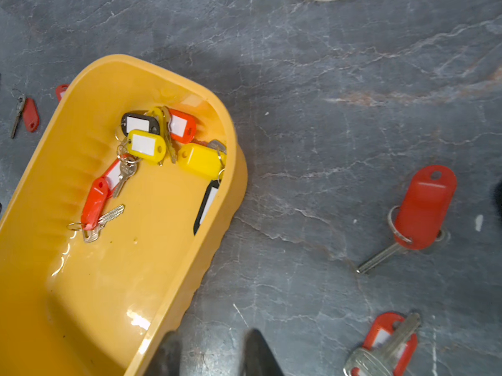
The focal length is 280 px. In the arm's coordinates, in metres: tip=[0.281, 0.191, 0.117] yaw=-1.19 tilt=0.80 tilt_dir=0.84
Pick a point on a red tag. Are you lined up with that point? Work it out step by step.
Red tag: pixel (430, 193)
Where the gripper would land if it went straight down: (280, 292)
Error right in the image ≈ 0.090 m
Error up in the image ≈ 0.057 m
Image right, in the arm's axes = (cos(yaw), sin(yaw)) = (cos(-1.19), sin(-1.19)) = (0.372, -0.928)
Image up, in the arm's axes = (-sin(yaw), cos(yaw)) = (0.928, 0.372)
Move = error right × image right + error up × image up = 0.090 × (0.372, -0.928) + 0.057 × (0.928, 0.372) = (0.086, -0.062) m
Target = tip + move = (0.281, 0.191) + (0.086, -0.062) = (0.367, 0.129) m
Distance to move = √(0.086² + (-0.062)²) = 0.106 m
Lined up (within 0.02 m)? 0.106 ≥ 0.02, so no
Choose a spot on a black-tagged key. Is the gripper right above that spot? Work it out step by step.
Black-tagged key: pixel (132, 122)
Where the gripper would land if it went straight down: (280, 292)
Error right in the image ≈ -0.122 m
Error up in the image ≈ 0.131 m
Image right, in the arm's axes = (cos(yaw), sin(yaw)) = (cos(-1.19), sin(-1.19)) = (0.372, -0.928)
Image up, in the arm's axes = (-sin(yaw), cos(yaw)) = (0.928, 0.372)
Move = error right × image right + error up × image up = -0.122 × (0.372, -0.928) + 0.131 × (0.928, 0.372) = (0.076, 0.162) m
Target = tip + move = (0.281, 0.191) + (0.076, 0.162) = (0.357, 0.353) m
Distance to move = √(0.076² + 0.162²) = 0.179 m
Lined up (within 0.02 m)? 0.179 ≥ 0.02, so no
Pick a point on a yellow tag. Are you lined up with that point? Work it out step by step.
Yellow tag: pixel (146, 144)
Where the gripper would land if it went straight down: (280, 292)
Error right in the image ≈ -0.106 m
Error up in the image ≈ 0.108 m
Image right, in the arm's axes = (cos(yaw), sin(yaw)) = (cos(-1.19), sin(-1.19)) = (0.372, -0.928)
Image up, in the arm's axes = (-sin(yaw), cos(yaw)) = (0.928, 0.372)
Move = error right × image right + error up × image up = -0.106 × (0.372, -0.928) + 0.108 × (0.928, 0.372) = (0.061, 0.139) m
Target = tip + move = (0.281, 0.191) + (0.061, 0.139) = (0.342, 0.330) m
Distance to move = √(0.061² + 0.139²) = 0.152 m
Lined up (within 0.02 m)? 0.152 ≥ 0.02, so no
